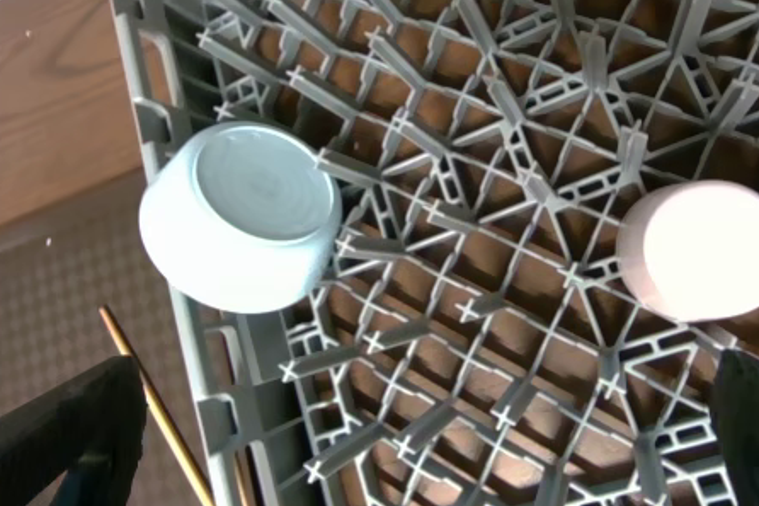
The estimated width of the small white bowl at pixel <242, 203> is 104 mm.
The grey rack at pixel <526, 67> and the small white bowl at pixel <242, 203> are 200 mm apart.
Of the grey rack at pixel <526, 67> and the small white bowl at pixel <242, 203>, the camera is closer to the small white bowl.
